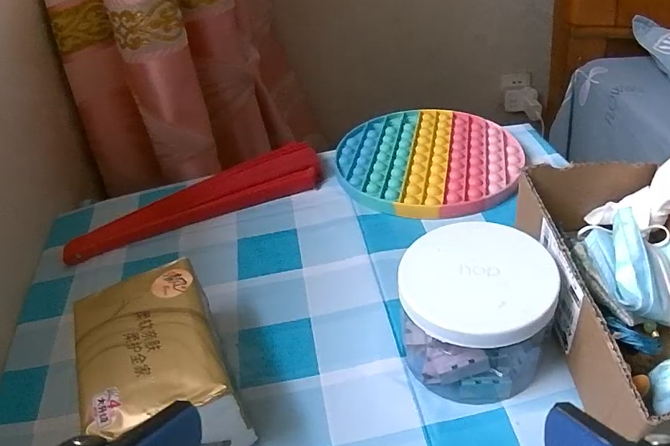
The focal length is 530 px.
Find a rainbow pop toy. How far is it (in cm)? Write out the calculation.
Position in the image: (408, 163)
Edge pixels: (336, 164), (524, 164)
Size in pixels = 524 - 336 = 188 px
Real size ≈ 18.8 cm
Distance from the camera = focal length * real size / size in pixels = 530 * 18.8 / 188 = 53.0 cm
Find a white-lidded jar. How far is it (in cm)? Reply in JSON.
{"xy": [480, 286], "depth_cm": 30.1}
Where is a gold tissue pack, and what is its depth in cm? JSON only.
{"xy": [146, 347], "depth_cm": 29.5}
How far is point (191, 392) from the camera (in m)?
0.27
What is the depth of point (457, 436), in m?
0.31
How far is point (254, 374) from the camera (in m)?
0.35
